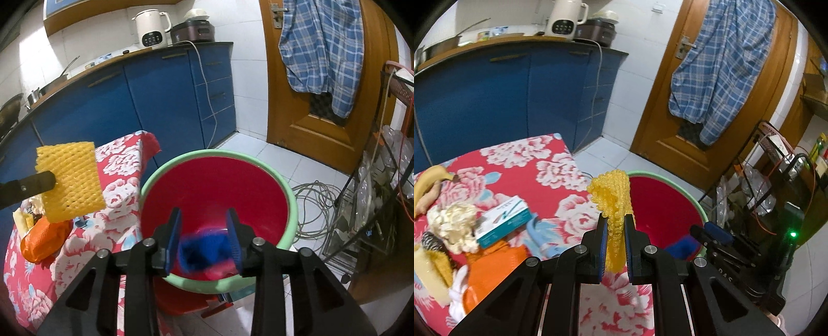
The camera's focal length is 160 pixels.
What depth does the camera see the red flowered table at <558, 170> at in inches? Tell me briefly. Close to 11.6 inches.
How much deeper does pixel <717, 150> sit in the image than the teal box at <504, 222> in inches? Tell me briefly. Pixel <717, 150> is farther by 33.2 inches.
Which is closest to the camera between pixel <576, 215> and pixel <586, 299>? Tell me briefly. Pixel <586, 299> is nearer.
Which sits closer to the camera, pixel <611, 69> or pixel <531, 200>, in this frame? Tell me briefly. Should be pixel <531, 200>.
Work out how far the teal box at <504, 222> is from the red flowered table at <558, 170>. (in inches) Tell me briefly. They're about 6.1 inches apart.
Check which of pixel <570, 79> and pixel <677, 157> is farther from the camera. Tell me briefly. I'd go with pixel <677, 157>.
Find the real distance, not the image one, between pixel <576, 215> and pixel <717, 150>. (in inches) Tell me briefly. That's roughly 44.5 inches.
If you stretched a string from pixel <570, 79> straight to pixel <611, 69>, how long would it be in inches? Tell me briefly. Around 15.7 inches.
